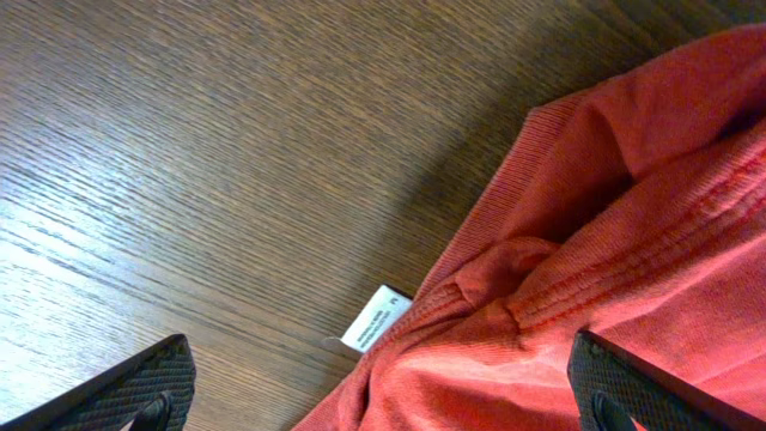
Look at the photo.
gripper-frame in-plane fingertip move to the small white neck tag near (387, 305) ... right by 0.2 cm; down by 2.7 cm
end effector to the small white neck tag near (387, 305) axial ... 5.1 cm
